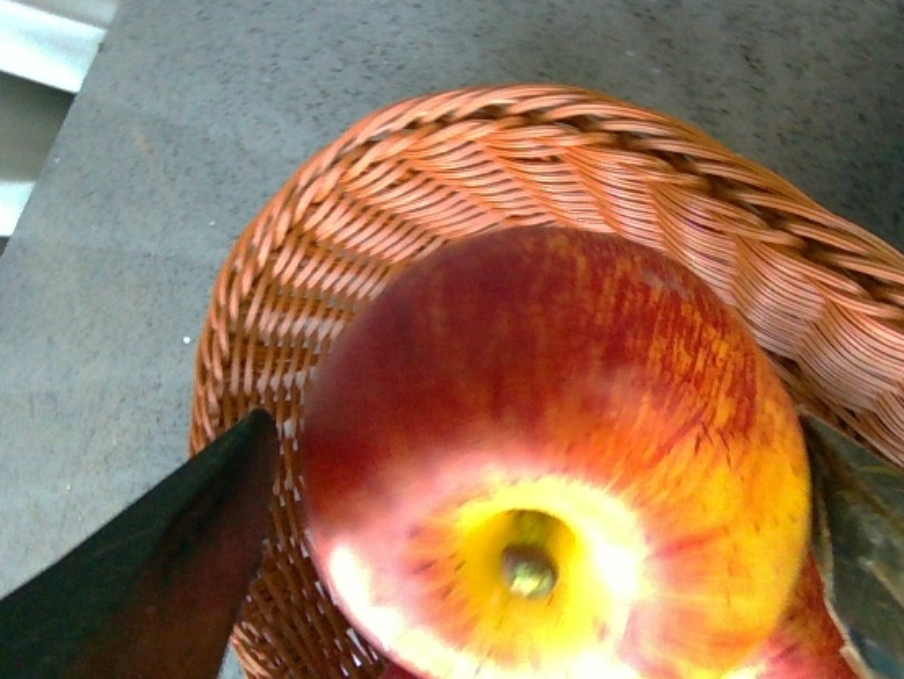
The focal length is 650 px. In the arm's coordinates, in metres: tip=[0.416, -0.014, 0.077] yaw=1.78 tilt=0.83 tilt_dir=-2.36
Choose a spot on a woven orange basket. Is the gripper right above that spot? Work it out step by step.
Woven orange basket: pixel (880, 350)
Going straight down, the gripper lands at: (523, 433)
Error right in the picture ~ 0.052 m
Error up in the picture ~ 0.018 m
Picture right, in the arm's axes = (cos(yaw), sin(yaw)) = (cos(1.78), sin(1.78)) = (-0.208, 0.978)
Picture up, in the arm's axes = (-sin(yaw), cos(yaw)) = (-0.978, -0.208)
Move = error right * picture right + error up * picture up = 0.052 * (-0.208, 0.978) + 0.018 * (-0.978, -0.208) = (-0.028, 0.047) m
Target = tip + move = (0.416, -0.014) + (-0.028, 0.047) = (0.388, 0.033) m
Distance to move = sqrt((-0.028)**2 + 0.047**2) = 0.055 m
Lined up (within 0.02 m)? 0.055 >= 0.02, so no
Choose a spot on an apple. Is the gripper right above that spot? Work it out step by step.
Apple: pixel (556, 467)
Going straight down, the gripper lands at: (523, 433)
Error right in the picture ~ 0.013 m
Error up in the picture ~ -0.002 m
Picture right, in the arm's axes = (cos(yaw), sin(yaw)) = (cos(1.78), sin(1.78)) = (-0.208, 0.978)
Picture up, in the arm's axes = (-sin(yaw), cos(yaw)) = (-0.978, -0.208)
Move = error right * picture right + error up * picture up = 0.013 * (-0.208, 0.978) + (-0.002) * (-0.978, -0.208) = (-0.001, 0.013) m
Target = tip + move = (0.416, -0.014) + (-0.001, 0.013) = (0.415, -0.001) m
Distance to move = sqrt((-0.001)**2 + 0.013**2) = 0.013 m
Lined up (within 0.02 m)? 0.013 < 0.02, so yes
